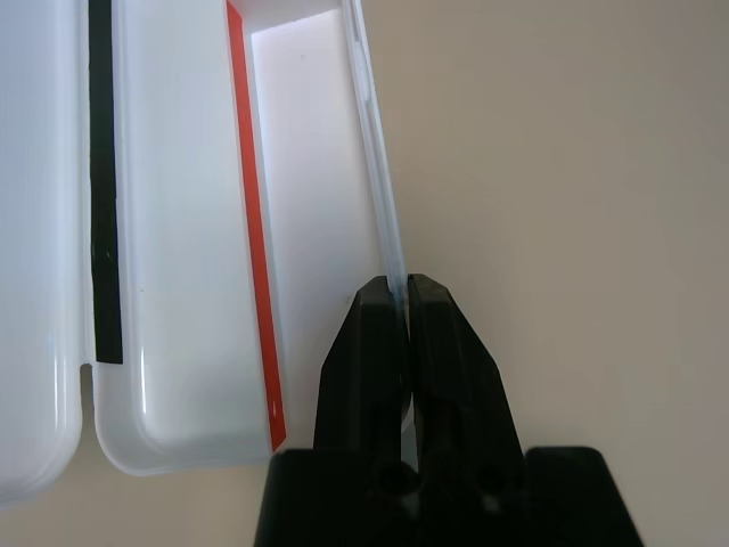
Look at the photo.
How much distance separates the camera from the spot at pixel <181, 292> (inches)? 5.5 inches
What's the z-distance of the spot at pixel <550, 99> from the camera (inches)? 6.2 inches
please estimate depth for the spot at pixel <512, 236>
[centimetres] 14.9 centimetres
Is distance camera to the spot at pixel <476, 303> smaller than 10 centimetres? no
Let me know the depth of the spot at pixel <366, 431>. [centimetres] 7.4 centimetres
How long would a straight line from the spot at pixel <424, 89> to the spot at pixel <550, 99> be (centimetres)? 4.5 centimetres
